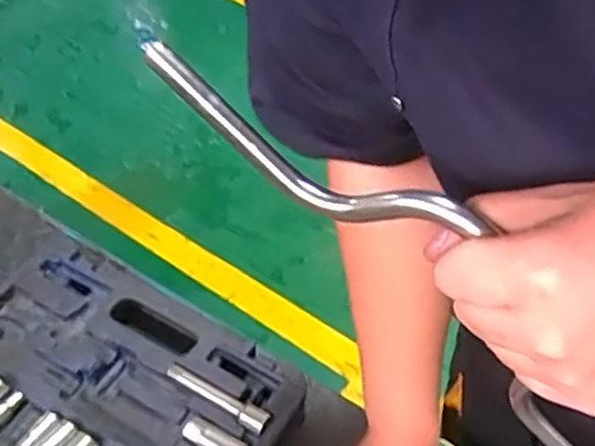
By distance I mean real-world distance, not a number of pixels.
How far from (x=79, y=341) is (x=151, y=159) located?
1.391m

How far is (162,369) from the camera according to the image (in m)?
0.724

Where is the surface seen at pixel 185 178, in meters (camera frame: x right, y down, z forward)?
(-0.314, -0.126, 2.049)

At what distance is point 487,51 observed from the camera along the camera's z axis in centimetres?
26.9

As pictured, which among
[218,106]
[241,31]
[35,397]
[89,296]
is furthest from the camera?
[241,31]

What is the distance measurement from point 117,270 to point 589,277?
683mm

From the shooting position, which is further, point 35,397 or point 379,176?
point 35,397

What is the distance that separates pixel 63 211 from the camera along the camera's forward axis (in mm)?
2137

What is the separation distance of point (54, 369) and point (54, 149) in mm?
1560

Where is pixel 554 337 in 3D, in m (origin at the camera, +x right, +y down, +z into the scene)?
(0.095, 0.042, 0.233)

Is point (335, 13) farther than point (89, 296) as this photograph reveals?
No

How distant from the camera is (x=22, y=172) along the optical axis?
2173 mm

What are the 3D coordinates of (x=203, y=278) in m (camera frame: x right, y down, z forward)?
(-0.227, 0.145, 1.758)

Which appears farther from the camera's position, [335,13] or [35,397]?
[35,397]

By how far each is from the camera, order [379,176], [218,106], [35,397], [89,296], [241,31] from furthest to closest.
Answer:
[241,31]
[89,296]
[35,397]
[379,176]
[218,106]

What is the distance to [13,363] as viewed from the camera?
2.498 ft

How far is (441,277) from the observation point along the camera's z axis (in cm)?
26.7

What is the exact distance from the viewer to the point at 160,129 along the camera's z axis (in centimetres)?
218.2

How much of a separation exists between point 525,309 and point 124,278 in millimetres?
653

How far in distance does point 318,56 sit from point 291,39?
0.086 ft

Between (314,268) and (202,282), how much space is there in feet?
0.934

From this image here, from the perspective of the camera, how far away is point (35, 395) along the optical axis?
73.2 centimetres

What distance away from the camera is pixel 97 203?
6.686 ft
